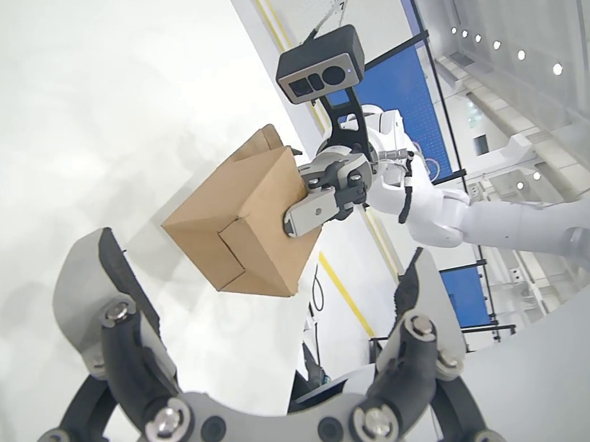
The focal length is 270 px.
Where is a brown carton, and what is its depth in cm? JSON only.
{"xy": [244, 217], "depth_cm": 16.0}
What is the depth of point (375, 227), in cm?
366.3
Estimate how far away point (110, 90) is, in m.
0.260
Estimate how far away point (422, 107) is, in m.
2.651
